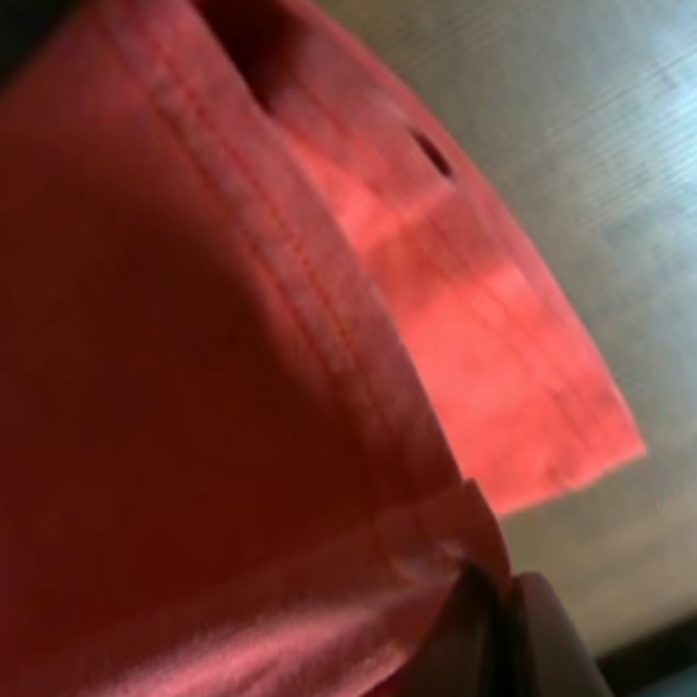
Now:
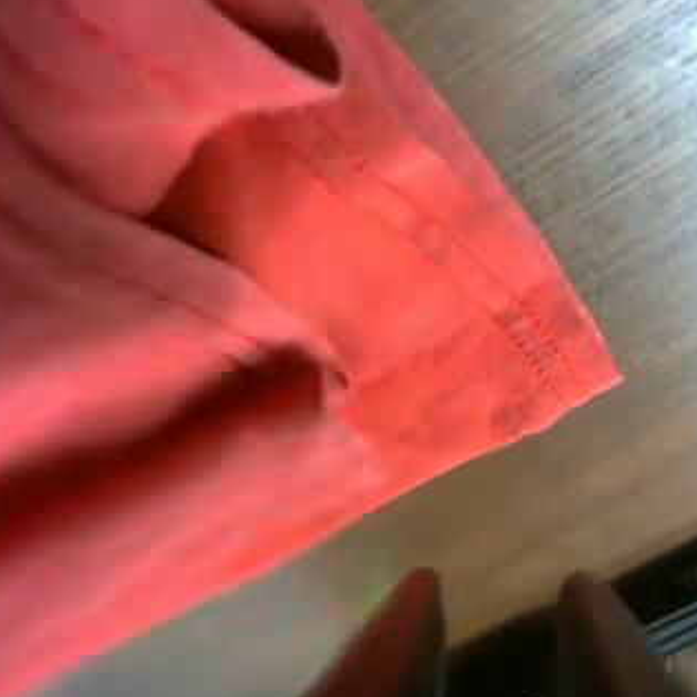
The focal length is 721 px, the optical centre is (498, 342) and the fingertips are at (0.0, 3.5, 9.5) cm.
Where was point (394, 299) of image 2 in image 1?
[484, 378]
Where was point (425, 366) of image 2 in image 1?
[498, 429]
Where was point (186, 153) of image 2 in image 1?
[367, 258]
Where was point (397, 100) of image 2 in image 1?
[500, 237]
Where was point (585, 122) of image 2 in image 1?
[625, 259]
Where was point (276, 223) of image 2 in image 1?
[417, 318]
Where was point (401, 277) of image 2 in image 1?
[491, 362]
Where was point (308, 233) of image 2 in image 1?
[436, 325]
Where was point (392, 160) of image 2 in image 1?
[494, 278]
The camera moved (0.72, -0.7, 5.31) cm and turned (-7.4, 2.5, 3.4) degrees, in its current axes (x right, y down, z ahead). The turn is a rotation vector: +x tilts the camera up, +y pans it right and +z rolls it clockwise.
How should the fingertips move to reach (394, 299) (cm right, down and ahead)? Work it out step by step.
In image 1: (484, 378)
Lens distortion: small
With the camera's turn undone = (484, 378) rotated by (7.4, -2.5, -3.4) degrees = (452, 286)
Parallax in x = 452 − 394 = 58 px
Pixels from centre = 452 − 498 = -46 px
Depth = (focal length × move right − pixels from centre × move ahead) ÷ parallax = (721 × 0.72 − (-46) × 5.31) ÷ 58 = (519.12 − (-244.26)) ÷ 58 = 763.38 ÷ 58 = 13.2 cm
Right of the camera = (x − centre x) × depth ÷ focal length = (394 − 498) × 13.2 ÷ 721 = -1.9 cm
Down from the camera = (y − centre y) × depth ÷ focal length = (299 − 342) × 13.2 ÷ 721 = -0.8 cm
From the fingertips = (right, down, depth) − fingertips = (-1.9, -0.8, 13.2) − (0.0, 3.5, 9.5) = (-1.9, -4.3, 3.7) cm
Between the fingers? no
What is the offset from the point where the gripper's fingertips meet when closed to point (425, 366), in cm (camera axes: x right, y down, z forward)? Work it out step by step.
In image 1: (498, 429)
Lens distortion: small
With the camera's turn undone = (498, 429) rotated by (7.4, -2.5, -3.4) degrees = (469, 336)
Parallax in x = 469 − 425 = 44 px
Pixels from centre = 469 − 498 = -29 px
Depth = (focal length × move right − pixels from centre × move ahead) ÷ parallax = (721 × 0.72 − (-29) × 5.31) ÷ 44 = (519.12 − (-153.99)) ÷ 44 = 673.11 ÷ 44 = 15.3 cm
Right of the camera = (x − centre x) × depth ÷ focal length = (425 − 498) × 15.3 ÷ 721 = -1.5 cm
Down from the camera = (y − centre y) × depth ÷ focal length = (366 − 342) × 15.3 ÷ 721 = 0.5 cm
From the fingertips = (right, down, depth) − fingertips = (-1.5, 0.5, 15.3) − (0.0, 3.5, 9.5) = (-1.5, -3.0, 5.8) cm
Between the fingers? no
